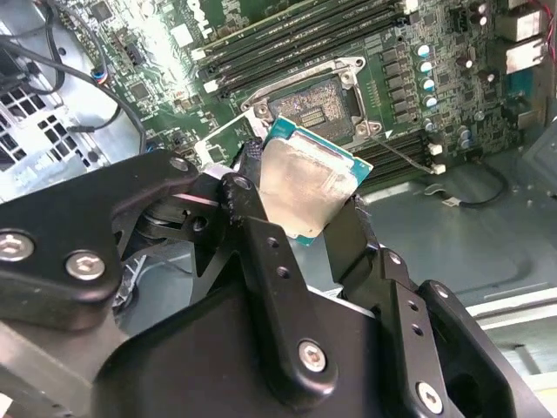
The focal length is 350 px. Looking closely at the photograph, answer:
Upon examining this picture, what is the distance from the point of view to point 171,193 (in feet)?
0.319

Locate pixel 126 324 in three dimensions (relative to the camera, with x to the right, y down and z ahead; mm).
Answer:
(-140, 109, 320)

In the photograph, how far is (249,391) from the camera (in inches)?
2.29

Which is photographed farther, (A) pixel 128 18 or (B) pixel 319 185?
(A) pixel 128 18

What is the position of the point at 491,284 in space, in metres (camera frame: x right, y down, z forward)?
(0.134, 0.048, 0.214)

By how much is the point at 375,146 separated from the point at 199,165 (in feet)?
0.515

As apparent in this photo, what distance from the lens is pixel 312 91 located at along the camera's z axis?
27.1 cm

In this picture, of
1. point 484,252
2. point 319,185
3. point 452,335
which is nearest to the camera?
point 452,335

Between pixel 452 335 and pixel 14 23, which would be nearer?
pixel 452 335

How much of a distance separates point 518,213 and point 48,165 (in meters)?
0.359

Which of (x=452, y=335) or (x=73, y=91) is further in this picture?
(x=73, y=91)

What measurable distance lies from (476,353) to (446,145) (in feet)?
0.803

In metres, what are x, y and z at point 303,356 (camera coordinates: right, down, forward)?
(0.005, 0.026, 0.061)

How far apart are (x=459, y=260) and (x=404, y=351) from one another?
190 millimetres

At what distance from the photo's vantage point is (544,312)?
19.0 centimetres

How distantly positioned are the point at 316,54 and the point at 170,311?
9.77 inches

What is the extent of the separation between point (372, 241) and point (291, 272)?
0.057m

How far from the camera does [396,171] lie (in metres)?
0.312

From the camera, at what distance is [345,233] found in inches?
5.57

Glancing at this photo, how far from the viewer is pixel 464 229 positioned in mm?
258

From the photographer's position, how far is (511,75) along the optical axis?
10.15 inches

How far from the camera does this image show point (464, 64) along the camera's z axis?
0.833 ft

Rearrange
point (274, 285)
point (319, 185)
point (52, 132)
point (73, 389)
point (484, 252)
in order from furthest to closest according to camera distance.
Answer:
point (52, 132), point (484, 252), point (319, 185), point (274, 285), point (73, 389)
